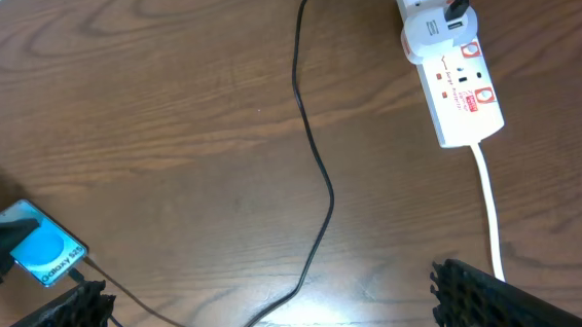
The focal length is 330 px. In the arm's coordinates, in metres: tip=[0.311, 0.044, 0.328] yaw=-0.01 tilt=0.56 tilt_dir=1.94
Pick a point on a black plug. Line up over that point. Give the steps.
Black plug: at (459, 11)
Where the gripper would land: (319, 227)
Error right in the image ≈ 0.148 m
Error up in the image ≈ 0.227 m
Image right, in the arm's axes = (cos(yaw), sin(yaw)) = (cos(-0.01), sin(-0.01)) = (1.000, -0.010)
Image up, in the arm's axes = (-sin(yaw), cos(yaw)) = (0.010, 1.000)
Move = error right × image right + error up × image up = 0.148 × (1.000, -0.010) + 0.227 × (0.010, 1.000) = (0.150, 0.226) m
Goal = tip + move = (0.311, 0.044) + (0.150, 0.226) = (0.461, 0.270) m
Length of the move = √(0.150² + 0.226²) = 0.271 m
Lined up before the move (within 0.02 m)? 0.271 ≥ 0.02, so no
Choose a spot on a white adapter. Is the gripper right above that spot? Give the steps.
White adapter: at (453, 74)
Where the gripper would land: (319, 227)
Error right in the image ≈ 0.154 m
Error up in the image ≈ 0.178 m
Image right, in the arm's axes = (cos(yaw), sin(yaw)) = (cos(-0.01), sin(-0.01)) = (1.000, -0.010)
Image up, in the arm's axes = (-sin(yaw), cos(yaw)) = (0.010, 1.000)
Move = error right × image right + error up × image up = 0.154 × (1.000, -0.010) + 0.178 × (0.010, 1.000) = (0.156, 0.176) m
Goal = tip + move = (0.311, 0.044) + (0.156, 0.176) = (0.467, 0.220) m
Length of the move = √(0.156² + 0.176²) = 0.235 m
Lined up (within 0.02 m)? 0.235 ≥ 0.02, so no
